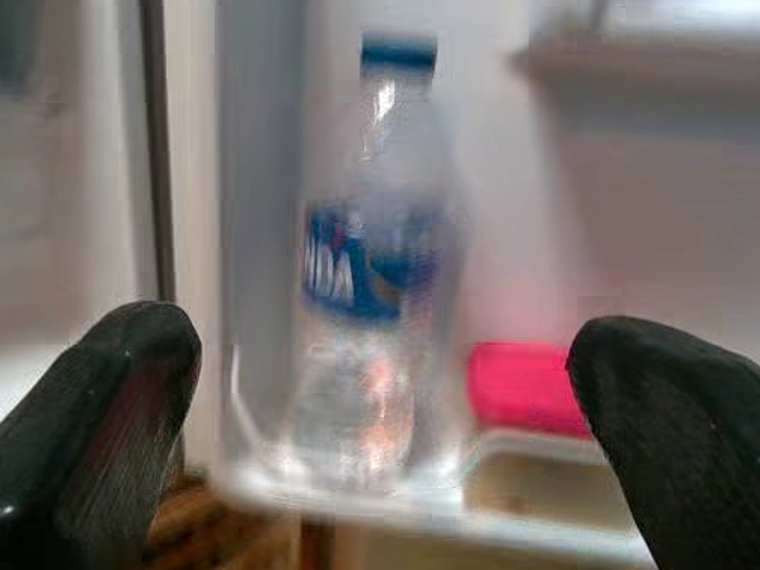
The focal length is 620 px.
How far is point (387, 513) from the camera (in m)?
0.274
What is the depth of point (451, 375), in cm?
31.4
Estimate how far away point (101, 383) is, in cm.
6.9
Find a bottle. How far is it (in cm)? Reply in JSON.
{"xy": [376, 256], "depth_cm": 23.8}
